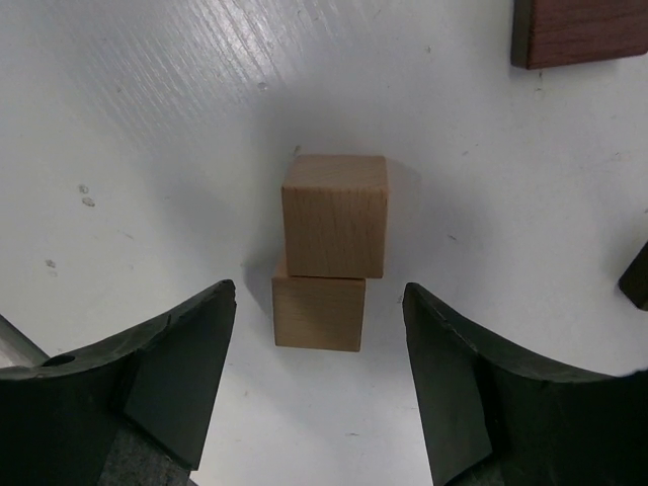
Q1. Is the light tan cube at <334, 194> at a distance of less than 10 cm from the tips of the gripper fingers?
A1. Yes

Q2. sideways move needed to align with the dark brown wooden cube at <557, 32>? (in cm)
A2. Right by 6.2 cm

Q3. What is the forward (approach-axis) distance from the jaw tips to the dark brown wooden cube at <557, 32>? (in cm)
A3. About 2.3 cm

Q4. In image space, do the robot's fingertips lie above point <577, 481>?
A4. Yes

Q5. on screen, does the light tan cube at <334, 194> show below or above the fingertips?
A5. Above

